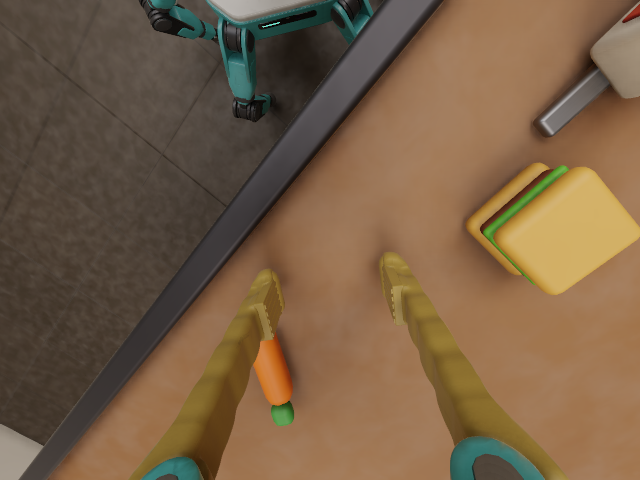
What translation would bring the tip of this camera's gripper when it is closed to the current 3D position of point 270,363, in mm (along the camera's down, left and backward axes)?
(65, 45, -19)

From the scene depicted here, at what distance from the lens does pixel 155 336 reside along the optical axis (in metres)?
0.199

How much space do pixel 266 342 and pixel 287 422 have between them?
77 mm

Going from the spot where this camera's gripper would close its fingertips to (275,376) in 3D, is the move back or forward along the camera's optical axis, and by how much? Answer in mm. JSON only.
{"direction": "forward", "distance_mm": 23}

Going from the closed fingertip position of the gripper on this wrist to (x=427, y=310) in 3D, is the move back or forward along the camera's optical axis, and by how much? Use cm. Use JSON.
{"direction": "back", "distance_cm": 6.2}

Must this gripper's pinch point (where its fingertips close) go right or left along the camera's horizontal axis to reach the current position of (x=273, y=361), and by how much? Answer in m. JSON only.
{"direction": "left", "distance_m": 0.043}

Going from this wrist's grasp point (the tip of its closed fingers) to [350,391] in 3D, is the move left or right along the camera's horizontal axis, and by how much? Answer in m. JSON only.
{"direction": "right", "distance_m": 0.021}

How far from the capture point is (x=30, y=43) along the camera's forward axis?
34.17 inches

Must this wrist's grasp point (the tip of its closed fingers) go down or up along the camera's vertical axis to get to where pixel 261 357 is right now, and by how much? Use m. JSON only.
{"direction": "down", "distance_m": 0.059}

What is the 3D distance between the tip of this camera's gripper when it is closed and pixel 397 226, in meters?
0.063

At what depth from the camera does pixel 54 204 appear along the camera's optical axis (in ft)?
3.440

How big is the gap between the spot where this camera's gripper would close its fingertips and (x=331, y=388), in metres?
0.119

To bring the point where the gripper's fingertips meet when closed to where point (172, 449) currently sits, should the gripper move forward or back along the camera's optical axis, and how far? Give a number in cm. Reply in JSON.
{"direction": "back", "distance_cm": 10.2}

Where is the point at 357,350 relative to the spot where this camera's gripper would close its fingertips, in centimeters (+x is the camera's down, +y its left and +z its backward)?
(6.4, -2.5, -4.0)

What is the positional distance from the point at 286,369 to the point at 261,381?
0.84 inches

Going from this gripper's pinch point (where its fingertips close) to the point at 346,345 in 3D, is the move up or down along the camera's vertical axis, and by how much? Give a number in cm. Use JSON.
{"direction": "down", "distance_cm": 6.0}

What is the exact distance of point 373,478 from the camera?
0.869 feet

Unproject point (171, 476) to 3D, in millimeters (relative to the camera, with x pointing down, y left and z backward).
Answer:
(59, 37, -62)

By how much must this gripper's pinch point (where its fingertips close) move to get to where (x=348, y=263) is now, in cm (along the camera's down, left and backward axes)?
(-1.2, -1.4, -1.5)
